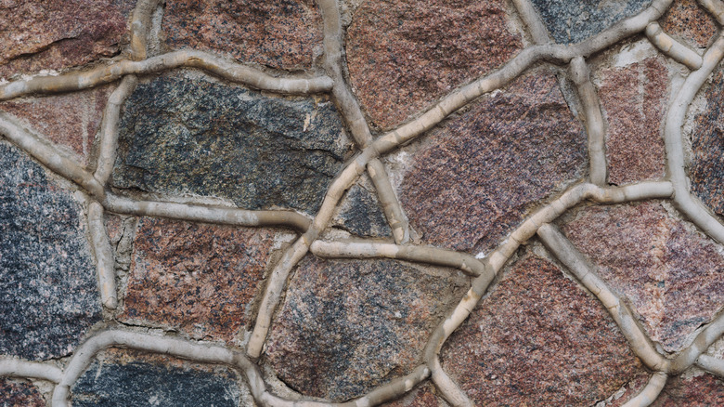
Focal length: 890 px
length the dark gray stone @ (229,143) please The span of the dark gray stone @ (229,143) along its longest direction is 0.32 meters.
what length is the reddish brown stone @ (355,324) Judging from the image, the reddish brown stone @ (355,324) is about 0.30 meters long.
Can you tell how far the dark gray stone @ (229,143) is from the camera? The range from the camera to the dark gray stone @ (229,143) is 1.26 meters.
